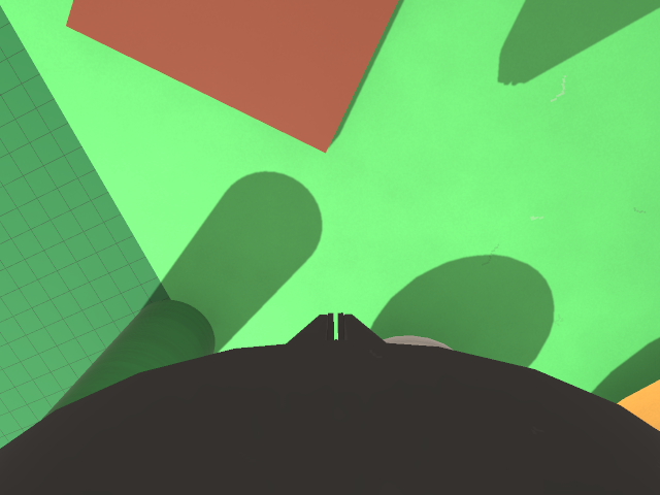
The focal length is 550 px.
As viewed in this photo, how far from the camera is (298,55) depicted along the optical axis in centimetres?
18.0

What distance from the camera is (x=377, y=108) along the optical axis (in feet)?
0.63

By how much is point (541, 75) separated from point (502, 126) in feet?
0.07

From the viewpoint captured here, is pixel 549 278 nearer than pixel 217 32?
No

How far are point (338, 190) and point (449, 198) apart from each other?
0.04 m

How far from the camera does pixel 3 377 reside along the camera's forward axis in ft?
0.76

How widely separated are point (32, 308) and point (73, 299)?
1.8 centimetres

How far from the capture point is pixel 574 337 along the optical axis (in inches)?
8.41

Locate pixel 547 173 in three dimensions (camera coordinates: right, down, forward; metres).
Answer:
(0.077, -0.026, 0.195)

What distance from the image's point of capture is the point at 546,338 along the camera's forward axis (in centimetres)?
21.4

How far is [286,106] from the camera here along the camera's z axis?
7.29 inches

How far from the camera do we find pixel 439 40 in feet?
0.60

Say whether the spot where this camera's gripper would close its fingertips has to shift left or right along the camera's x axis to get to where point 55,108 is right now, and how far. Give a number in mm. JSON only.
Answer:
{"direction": "left", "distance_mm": 100}

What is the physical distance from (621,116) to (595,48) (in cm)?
2.5

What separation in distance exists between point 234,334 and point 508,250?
111 mm

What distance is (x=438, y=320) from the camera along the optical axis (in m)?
0.21

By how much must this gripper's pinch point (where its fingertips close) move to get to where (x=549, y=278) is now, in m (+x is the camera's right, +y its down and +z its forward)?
(0.081, -0.008, 0.076)

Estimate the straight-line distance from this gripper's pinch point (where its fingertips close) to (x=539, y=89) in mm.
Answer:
116

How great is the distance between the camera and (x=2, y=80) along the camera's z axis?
0.641 ft

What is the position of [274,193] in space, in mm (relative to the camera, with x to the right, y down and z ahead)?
(-20, -20, 202)

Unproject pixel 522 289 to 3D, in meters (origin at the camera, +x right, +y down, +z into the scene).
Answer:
(0.073, 0.016, 0.209)

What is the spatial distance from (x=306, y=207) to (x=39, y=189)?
101 mm
